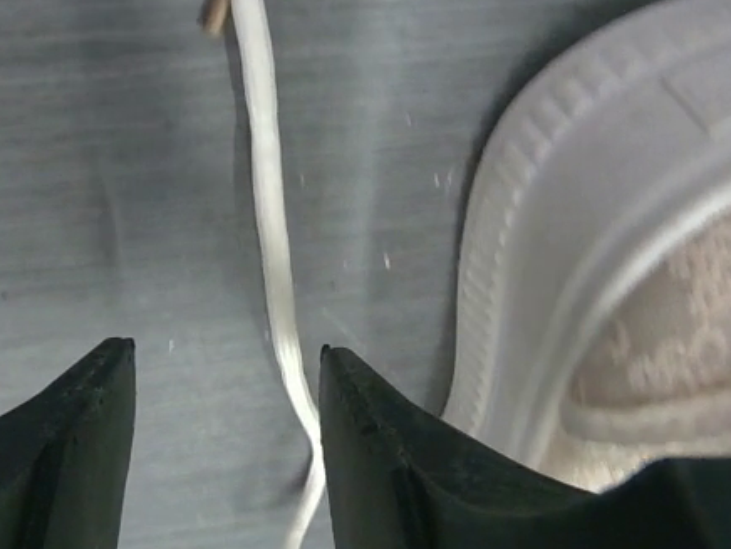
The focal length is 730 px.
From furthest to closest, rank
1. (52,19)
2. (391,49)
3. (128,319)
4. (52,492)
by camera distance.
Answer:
(128,319)
(391,49)
(52,19)
(52,492)

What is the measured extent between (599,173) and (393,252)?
0.05 metres

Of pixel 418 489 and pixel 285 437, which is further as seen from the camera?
pixel 285 437

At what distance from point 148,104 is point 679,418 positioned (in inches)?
4.02

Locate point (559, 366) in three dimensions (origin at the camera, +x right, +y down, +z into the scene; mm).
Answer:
(34, 17, 137)

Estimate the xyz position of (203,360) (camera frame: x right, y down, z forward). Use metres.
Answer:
(-0.039, 0.021, 0.171)

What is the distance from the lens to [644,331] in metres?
0.12

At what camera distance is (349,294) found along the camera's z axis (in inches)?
6.74

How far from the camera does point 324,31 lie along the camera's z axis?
12.9cm

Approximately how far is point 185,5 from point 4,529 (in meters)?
0.09

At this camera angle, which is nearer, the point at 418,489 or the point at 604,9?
the point at 418,489

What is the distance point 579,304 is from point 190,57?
80 millimetres

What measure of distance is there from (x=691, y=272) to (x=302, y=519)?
147mm

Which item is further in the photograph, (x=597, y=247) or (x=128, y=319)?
(x=128, y=319)

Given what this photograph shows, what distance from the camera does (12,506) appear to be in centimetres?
6.4

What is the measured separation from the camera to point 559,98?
142 millimetres

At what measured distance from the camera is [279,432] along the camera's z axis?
7.75 inches

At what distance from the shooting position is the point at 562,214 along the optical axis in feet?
0.45

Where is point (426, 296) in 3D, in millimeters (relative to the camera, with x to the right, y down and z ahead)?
(14, 5, 179)

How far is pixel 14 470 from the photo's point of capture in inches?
2.99

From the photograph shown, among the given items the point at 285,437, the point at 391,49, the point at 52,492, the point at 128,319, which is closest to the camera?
the point at 52,492

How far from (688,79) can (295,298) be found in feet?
0.28

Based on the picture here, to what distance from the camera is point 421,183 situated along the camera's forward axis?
15.7 cm
